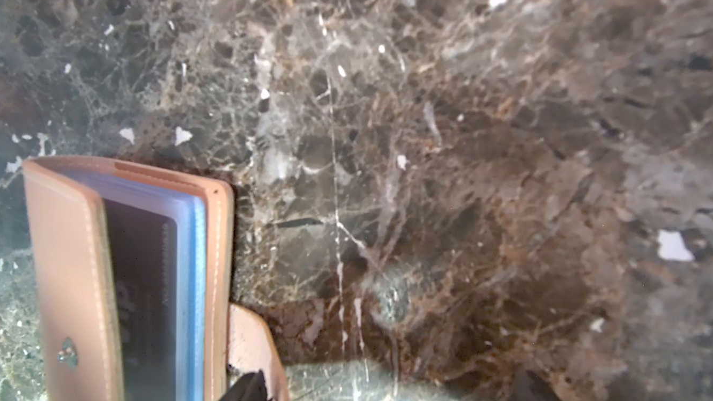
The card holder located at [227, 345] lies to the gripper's left.
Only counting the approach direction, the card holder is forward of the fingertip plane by 0.029 m.
